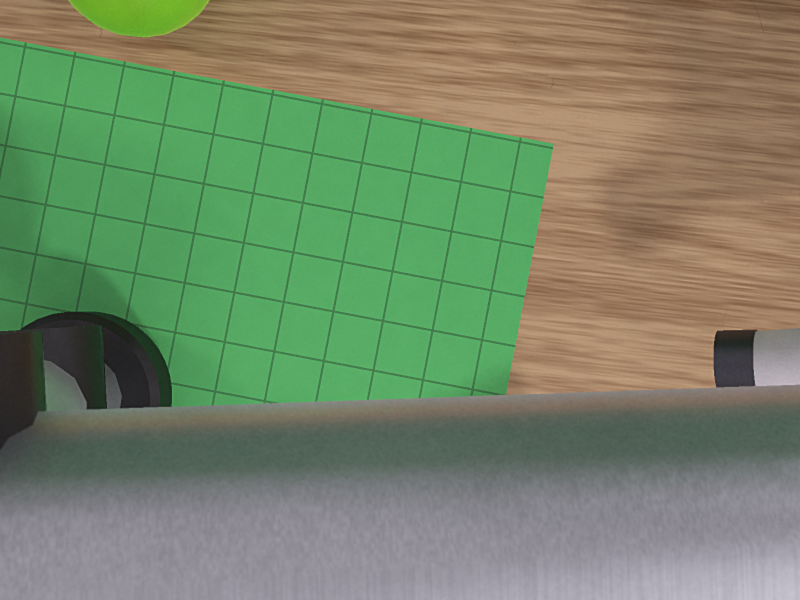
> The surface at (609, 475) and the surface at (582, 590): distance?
1.6 cm
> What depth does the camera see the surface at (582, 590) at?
13.1 cm
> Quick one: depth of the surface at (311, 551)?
12.7 cm
